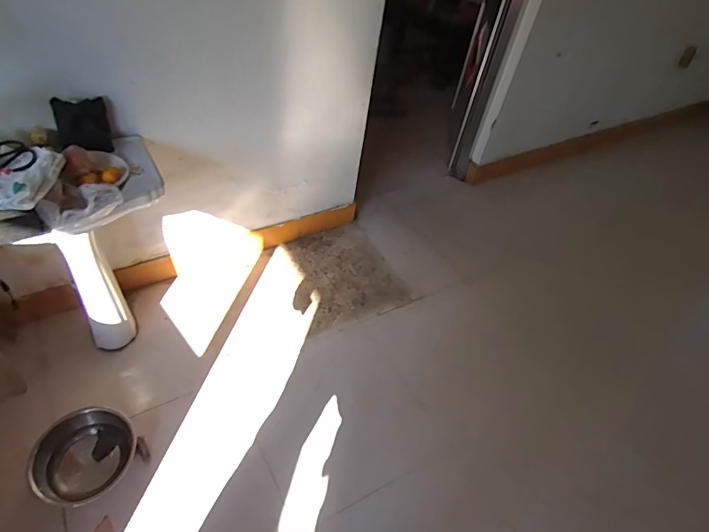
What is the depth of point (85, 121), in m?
1.392
